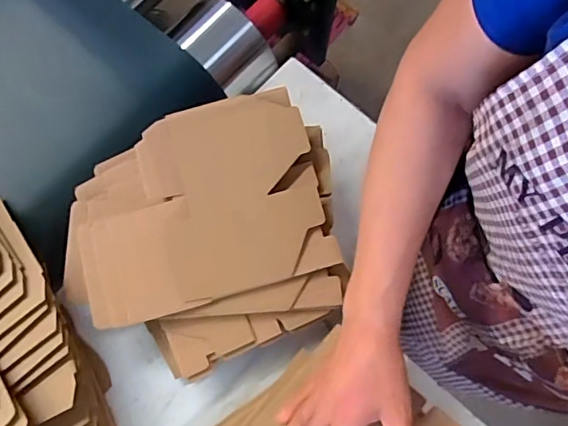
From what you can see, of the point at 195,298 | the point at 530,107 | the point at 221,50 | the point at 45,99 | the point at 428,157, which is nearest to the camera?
the point at 530,107

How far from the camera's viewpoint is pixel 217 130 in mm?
528

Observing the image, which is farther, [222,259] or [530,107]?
[222,259]

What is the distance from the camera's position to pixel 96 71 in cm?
61.1

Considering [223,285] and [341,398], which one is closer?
[341,398]

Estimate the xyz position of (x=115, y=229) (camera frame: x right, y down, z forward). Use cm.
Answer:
(-17.8, 1.7, 52.1)

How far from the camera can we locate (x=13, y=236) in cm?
53.1

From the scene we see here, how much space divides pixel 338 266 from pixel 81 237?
274mm

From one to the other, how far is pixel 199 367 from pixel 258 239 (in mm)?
147

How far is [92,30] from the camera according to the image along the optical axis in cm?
62.1

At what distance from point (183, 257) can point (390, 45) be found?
1.290m

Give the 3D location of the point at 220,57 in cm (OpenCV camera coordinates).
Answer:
(-8.7, -21.1, 68.0)

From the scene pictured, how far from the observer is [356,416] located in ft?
1.420

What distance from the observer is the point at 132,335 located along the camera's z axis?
562mm

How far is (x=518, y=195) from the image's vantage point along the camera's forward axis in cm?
29.4

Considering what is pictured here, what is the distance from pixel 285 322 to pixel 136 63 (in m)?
0.368

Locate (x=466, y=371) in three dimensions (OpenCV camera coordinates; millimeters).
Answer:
(225, 196, 633)

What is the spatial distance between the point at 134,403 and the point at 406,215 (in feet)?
1.175

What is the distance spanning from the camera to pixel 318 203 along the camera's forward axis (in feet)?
1.740

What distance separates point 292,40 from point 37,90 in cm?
42.8

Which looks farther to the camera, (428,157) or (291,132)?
(291,132)

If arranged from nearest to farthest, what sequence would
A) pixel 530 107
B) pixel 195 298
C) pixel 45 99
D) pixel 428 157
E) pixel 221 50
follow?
pixel 530 107
pixel 428 157
pixel 195 298
pixel 45 99
pixel 221 50

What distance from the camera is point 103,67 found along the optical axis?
0.613 metres
